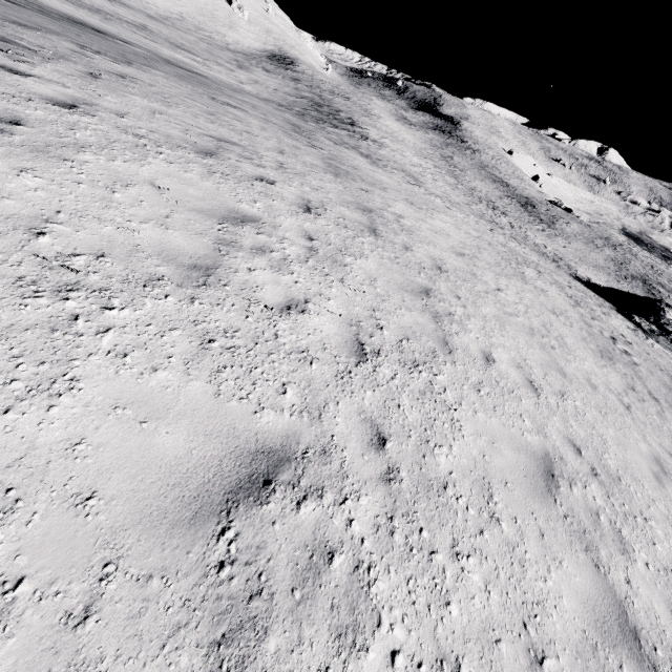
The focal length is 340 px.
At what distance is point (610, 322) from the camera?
61.0 feet

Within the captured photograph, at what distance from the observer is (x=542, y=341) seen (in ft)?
30.3

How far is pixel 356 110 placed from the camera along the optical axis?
221ft

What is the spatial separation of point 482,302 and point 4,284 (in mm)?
9220

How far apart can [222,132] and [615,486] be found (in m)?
11.0

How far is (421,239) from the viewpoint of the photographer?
10875mm

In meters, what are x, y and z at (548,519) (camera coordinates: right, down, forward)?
(2.53, 2.18, 3.99)

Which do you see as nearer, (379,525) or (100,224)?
(379,525)

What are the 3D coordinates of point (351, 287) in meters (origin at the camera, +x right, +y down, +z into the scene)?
(0.26, -0.85, 5.82)

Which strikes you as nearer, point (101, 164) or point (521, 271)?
point (101, 164)

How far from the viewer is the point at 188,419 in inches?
105

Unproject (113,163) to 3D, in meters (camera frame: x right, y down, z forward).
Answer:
(-3.08, -2.40, 4.66)

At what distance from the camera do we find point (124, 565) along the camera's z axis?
75.0 inches

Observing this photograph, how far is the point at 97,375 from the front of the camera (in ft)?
8.40

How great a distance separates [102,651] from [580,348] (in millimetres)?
12889

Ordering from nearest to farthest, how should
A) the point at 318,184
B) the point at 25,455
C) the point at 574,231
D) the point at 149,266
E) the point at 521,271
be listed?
the point at 25,455, the point at 149,266, the point at 318,184, the point at 521,271, the point at 574,231

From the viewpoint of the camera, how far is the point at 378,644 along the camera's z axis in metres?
2.24

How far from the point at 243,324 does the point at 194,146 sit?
16.3ft

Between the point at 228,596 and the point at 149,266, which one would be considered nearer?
the point at 228,596

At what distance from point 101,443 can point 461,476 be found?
3462 millimetres

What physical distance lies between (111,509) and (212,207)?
438 cm

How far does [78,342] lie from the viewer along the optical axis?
105 inches

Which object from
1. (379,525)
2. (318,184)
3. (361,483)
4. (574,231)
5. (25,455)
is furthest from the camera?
(574,231)
